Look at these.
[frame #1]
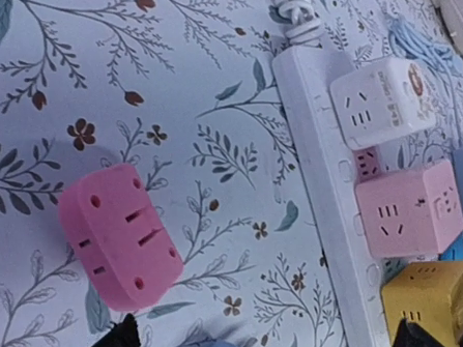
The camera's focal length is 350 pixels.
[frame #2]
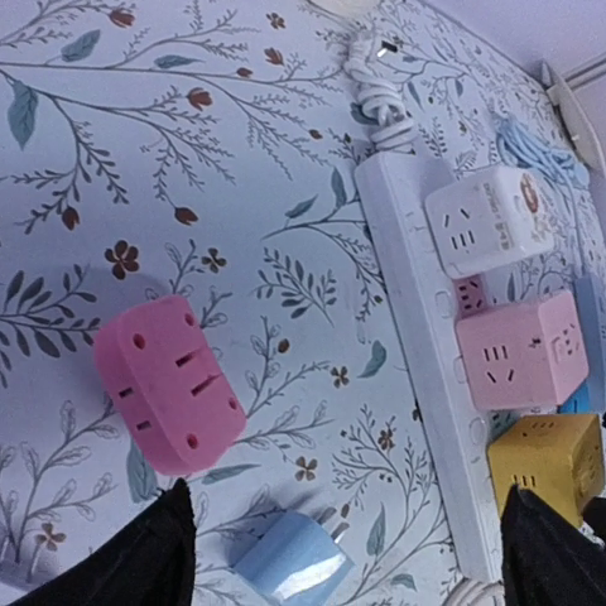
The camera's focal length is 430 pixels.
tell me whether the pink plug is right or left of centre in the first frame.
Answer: left
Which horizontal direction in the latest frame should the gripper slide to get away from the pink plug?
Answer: right
